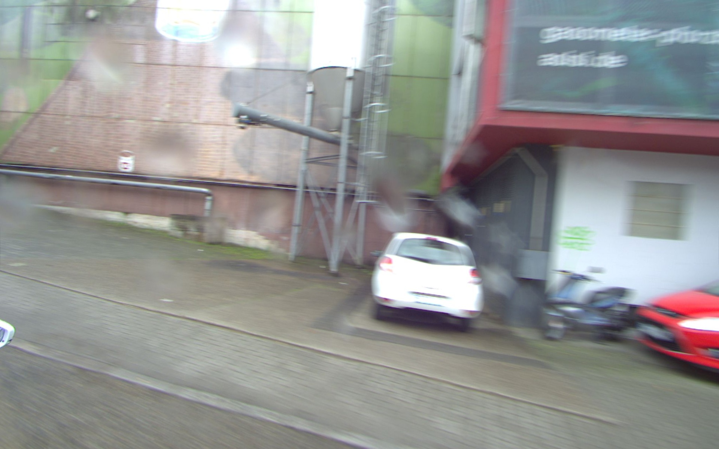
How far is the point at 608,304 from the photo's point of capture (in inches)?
242

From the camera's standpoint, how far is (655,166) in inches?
263

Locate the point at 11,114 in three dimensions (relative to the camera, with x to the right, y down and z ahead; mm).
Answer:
(-15934, -5253, 16822)

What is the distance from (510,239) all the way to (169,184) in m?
14.1

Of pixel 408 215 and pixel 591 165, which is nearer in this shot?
pixel 591 165

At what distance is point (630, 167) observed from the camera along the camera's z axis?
6.74 meters

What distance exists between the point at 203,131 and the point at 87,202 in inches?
237

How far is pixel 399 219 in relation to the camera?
1450 cm

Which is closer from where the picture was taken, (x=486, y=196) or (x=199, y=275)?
(x=199, y=275)

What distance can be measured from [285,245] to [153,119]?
7920mm

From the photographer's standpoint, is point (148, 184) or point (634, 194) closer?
point (634, 194)

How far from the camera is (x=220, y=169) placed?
15635 millimetres

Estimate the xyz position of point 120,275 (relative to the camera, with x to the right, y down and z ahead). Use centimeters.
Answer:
(-485, 80, 743)

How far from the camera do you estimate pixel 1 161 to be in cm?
1694

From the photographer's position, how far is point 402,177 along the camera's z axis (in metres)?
14.7

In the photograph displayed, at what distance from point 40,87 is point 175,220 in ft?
31.6

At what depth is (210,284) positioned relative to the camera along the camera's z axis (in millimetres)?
7755

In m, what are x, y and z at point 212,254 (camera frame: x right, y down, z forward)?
(-5.12, 0.68, 12.70)

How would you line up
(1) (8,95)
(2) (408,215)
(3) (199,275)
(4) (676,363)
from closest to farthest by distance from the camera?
(4) (676,363), (3) (199,275), (2) (408,215), (1) (8,95)

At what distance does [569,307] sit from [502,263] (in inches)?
74.6

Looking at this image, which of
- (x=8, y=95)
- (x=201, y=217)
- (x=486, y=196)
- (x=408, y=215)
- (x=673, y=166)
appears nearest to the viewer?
(x=673, y=166)

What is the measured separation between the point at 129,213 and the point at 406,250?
48.0 ft

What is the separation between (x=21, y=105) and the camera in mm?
16772
